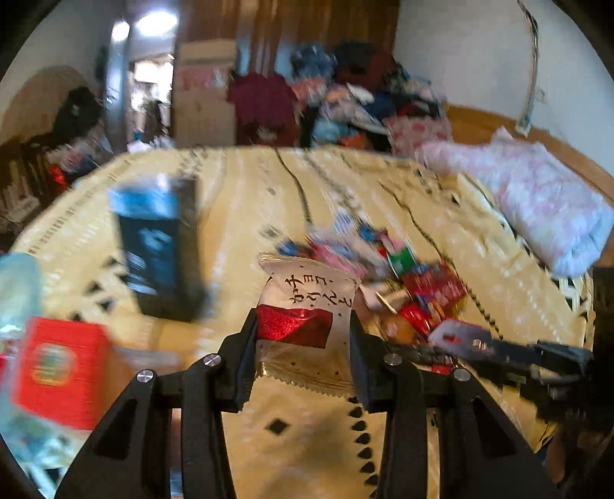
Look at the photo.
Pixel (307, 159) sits 103.9 centimeters from the camera.
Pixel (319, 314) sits 10.0 centimeters from the camera.
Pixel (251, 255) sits 43.4 centimeters from the camera.
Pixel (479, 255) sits 52.4 centimeters from the camera.
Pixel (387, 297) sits 36.0 centimeters from the camera.
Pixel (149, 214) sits 21.6 centimeters from the camera.
